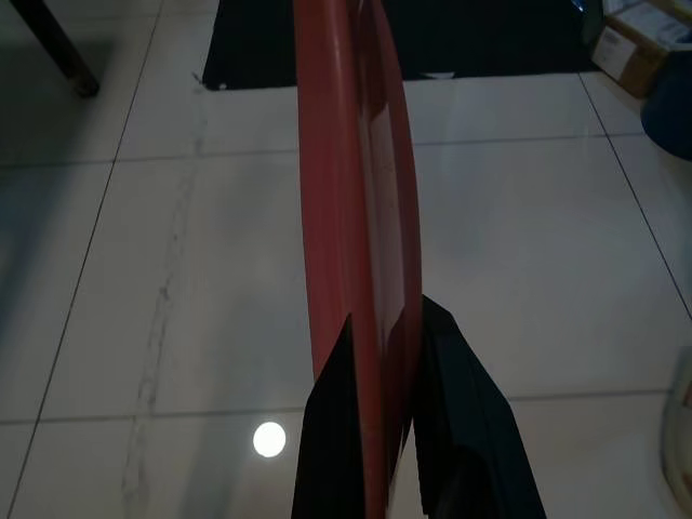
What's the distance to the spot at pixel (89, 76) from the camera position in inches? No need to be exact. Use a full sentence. As far as I can tell, the spot at pixel (89, 76) is 42 inches from the camera.
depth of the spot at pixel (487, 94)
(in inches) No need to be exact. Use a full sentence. The distance between the lens and the spot at pixel (487, 94) is 41 inches.
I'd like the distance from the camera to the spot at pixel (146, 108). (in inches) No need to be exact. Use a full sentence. The distance from the camera to the spot at pixel (146, 108) comes out to 42 inches.
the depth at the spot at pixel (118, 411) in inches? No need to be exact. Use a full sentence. Looking through the camera, the spot at pixel (118, 411) is about 29 inches away.
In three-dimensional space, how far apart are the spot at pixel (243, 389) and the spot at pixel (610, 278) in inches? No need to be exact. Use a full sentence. The straight-line distance between the spot at pixel (243, 389) and the spot at pixel (610, 278) is 27 inches.
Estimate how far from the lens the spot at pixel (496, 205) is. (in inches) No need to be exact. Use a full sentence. In this image, the depth of the spot at pixel (496, 205) is roughly 35 inches.
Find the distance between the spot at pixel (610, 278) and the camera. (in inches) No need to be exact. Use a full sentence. The estimated depth of the spot at pixel (610, 278) from the camera is 32 inches.
